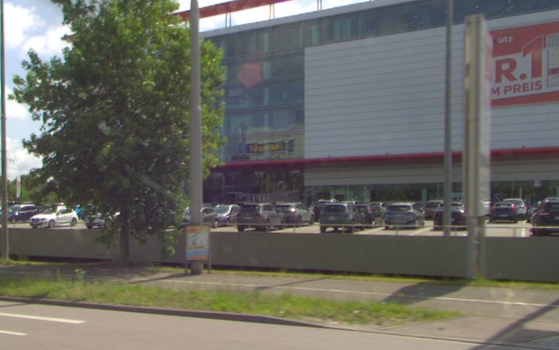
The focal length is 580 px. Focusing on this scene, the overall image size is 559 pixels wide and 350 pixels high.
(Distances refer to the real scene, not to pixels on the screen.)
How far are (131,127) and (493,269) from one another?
39.3 feet

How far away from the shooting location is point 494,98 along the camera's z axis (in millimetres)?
70018

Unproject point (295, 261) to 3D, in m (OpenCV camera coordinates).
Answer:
(0.53, 3.06, 21.83)

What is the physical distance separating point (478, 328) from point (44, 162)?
40.3 feet

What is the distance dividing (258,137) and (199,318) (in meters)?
70.9

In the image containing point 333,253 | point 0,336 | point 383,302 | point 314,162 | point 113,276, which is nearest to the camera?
point 0,336

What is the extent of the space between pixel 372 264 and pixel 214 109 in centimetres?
751

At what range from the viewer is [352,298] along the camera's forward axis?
10.7 metres

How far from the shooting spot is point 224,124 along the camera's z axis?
19133 mm

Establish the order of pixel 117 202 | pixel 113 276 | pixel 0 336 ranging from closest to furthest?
pixel 0 336, pixel 113 276, pixel 117 202

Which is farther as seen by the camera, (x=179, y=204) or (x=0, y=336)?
(x=179, y=204)

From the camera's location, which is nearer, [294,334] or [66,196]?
[294,334]

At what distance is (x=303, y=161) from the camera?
235 feet

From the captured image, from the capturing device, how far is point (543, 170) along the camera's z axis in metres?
68.2

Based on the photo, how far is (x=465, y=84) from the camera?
45.4 feet

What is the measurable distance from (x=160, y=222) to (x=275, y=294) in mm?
8837

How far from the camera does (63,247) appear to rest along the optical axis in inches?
1018

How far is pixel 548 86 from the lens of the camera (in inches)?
2695

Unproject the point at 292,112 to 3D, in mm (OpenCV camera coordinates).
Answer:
(1397, -7805, 78949)

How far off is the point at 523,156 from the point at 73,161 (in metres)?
55.6

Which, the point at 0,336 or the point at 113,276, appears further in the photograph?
the point at 113,276

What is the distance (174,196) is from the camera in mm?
19457

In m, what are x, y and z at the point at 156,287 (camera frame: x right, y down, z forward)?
(-2.54, 2.23, 11.76)
